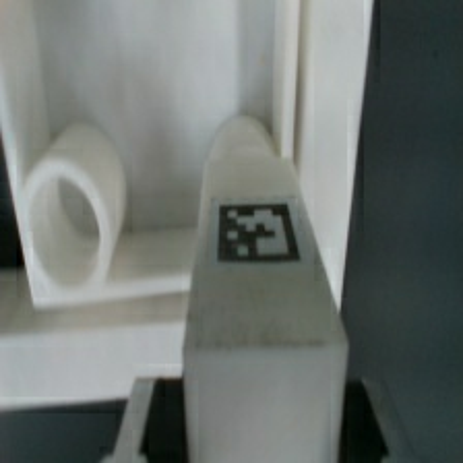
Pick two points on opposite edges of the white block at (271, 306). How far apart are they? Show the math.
True span ≈ 3.1 cm
Opposite edges: (191, 306), (333, 306)
Apparent span = 333 − 191 = 142 px
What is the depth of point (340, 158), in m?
0.12
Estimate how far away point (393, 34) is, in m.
0.14
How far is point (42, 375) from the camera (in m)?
0.14
